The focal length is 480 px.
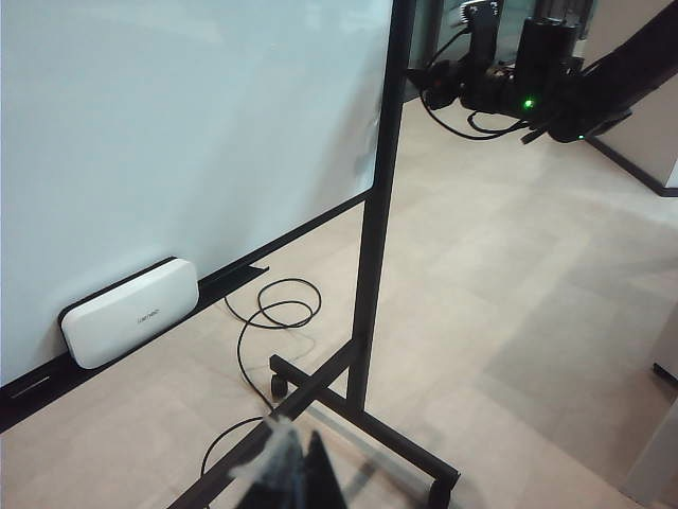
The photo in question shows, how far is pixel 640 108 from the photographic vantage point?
8.510 ft

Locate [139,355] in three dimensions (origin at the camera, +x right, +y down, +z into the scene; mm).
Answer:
(-594, 285, 1375)

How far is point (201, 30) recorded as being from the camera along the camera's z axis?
1.408ft

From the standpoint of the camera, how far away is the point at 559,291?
1.73m

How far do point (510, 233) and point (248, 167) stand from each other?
5.674 feet

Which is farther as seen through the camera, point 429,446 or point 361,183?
point 429,446

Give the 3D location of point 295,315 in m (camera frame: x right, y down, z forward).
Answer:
(-0.172, 0.193, 1.551)

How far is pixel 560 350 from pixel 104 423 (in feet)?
4.21

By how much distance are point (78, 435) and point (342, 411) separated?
2.072 ft

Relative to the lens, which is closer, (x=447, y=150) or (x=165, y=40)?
(x=165, y=40)

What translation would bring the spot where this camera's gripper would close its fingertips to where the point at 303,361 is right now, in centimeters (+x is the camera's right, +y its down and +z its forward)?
(-12.0, 26.6, 129.0)

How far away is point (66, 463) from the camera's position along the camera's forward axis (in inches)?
42.90

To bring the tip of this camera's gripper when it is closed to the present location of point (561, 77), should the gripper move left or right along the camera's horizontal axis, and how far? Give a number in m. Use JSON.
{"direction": "right", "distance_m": 0.248}

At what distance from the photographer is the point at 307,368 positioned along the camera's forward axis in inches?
53.61

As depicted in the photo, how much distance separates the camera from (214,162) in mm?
497

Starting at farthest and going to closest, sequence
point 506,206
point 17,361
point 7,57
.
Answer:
point 506,206, point 17,361, point 7,57

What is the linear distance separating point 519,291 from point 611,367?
396mm

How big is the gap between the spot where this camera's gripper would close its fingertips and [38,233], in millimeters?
372

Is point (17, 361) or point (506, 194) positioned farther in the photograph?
point (506, 194)

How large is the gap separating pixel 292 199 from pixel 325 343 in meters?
0.89

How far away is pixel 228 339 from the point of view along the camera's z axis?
1447 mm

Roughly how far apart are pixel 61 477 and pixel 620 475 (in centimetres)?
126.7

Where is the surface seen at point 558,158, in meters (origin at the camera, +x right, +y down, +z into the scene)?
(1.241, -0.573, 2.848)

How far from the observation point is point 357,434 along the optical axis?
1.19 metres

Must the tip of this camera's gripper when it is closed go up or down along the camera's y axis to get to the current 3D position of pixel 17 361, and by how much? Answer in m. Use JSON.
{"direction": "down", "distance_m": 0.050}

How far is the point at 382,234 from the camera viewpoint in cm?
85.8

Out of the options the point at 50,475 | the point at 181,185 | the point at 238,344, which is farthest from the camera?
the point at 238,344
